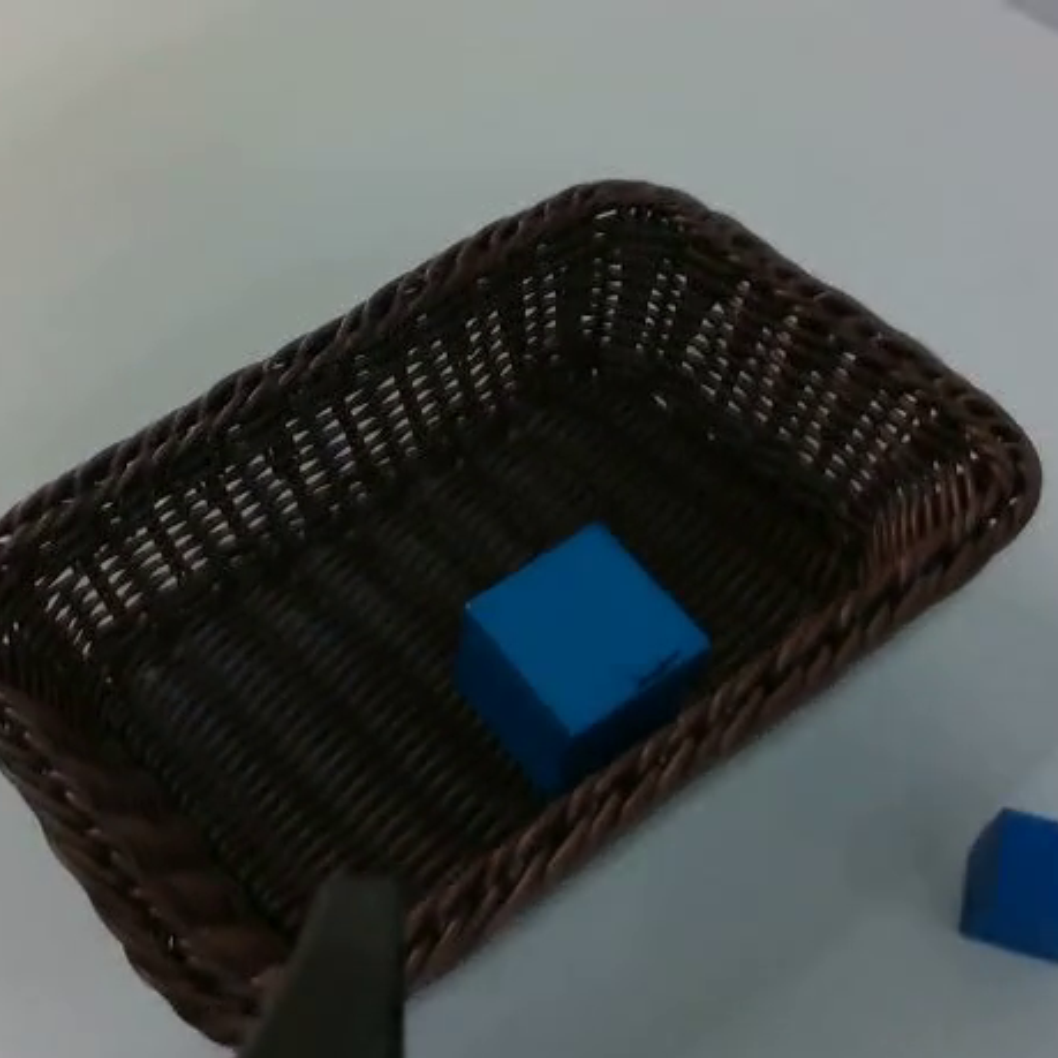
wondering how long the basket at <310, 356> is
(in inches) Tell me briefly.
The longest measurement of the basket at <310, 356> is around 11.6 in.

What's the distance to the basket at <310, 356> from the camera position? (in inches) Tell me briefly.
Looking through the camera, the basket at <310, 356> is about 17.8 in away.

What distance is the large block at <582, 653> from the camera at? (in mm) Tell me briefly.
Seen from the camera, the large block at <582, 653> lies at a depth of 386 mm.

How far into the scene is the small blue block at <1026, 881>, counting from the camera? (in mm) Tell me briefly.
The distance between the lens and the small blue block at <1026, 881> is 380 mm.

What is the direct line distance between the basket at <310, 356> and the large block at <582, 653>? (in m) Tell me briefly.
The distance of the basket at <310, 356> from the large block at <582, 653> is about 0.137 m.

